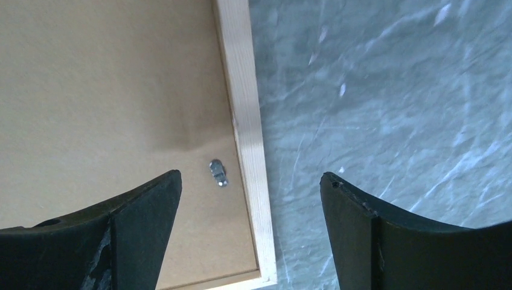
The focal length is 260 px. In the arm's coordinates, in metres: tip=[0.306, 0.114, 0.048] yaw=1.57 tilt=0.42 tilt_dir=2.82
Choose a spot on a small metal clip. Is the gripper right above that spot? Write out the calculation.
Small metal clip: at (217, 169)
Spot straight below the gripper: (247, 158)
Gap right in the picture ≈ -0.020 m
Gap up in the picture ≈ -0.012 m
Picture right, in the arm's axes = (cos(yaw), sin(yaw)) = (cos(1.57), sin(1.57)) = (0.001, 1.000)
Picture up, in the arm's axes = (-sin(yaw), cos(yaw)) = (-1.000, 0.001)
Move = gap right · picture right + gap up · picture up = -0.020 · (0.001, 1.000) + (-0.012) · (-1.000, 0.001) = (0.012, -0.020) m
Target = tip + move = (0.306, 0.114) + (0.012, -0.020) = (0.318, 0.094) m
Length of the move = √(0.012² + (-0.020)²) = 0.023 m
Lined up (within 0.02 m)? 0.023 ≥ 0.02, so no
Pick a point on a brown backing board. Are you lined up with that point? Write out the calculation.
Brown backing board: at (116, 115)
Spot straight below the gripper: (247, 158)
Gap right in the picture ≈ -0.074 m
Gap up in the picture ≈ 0.031 m
Picture right, in the arm's axes = (cos(yaw), sin(yaw)) = (cos(1.57), sin(1.57)) = (0.001, 1.000)
Picture up, in the arm's axes = (-sin(yaw), cos(yaw)) = (-1.000, 0.001)
Move = gap right · picture right + gap up · picture up = -0.074 · (0.001, 1.000) + 0.031 · (-1.000, 0.001) = (-0.031, -0.074) m
Target = tip + move = (0.306, 0.114) + (-0.031, -0.074) = (0.275, 0.040) m
Length of the move = √((-0.031)² + (-0.074)²) = 0.080 m
Lined up (within 0.02 m)? 0.080 ≥ 0.02, so no
